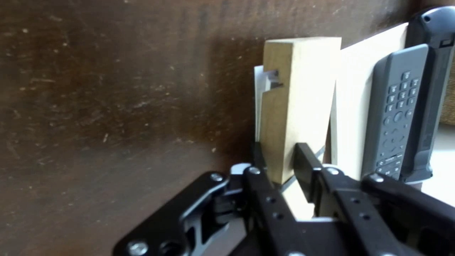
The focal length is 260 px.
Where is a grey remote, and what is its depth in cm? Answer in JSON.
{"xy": [399, 69], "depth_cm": 22.9}
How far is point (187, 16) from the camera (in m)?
0.145
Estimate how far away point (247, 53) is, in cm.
17.5
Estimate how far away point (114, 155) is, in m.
0.147
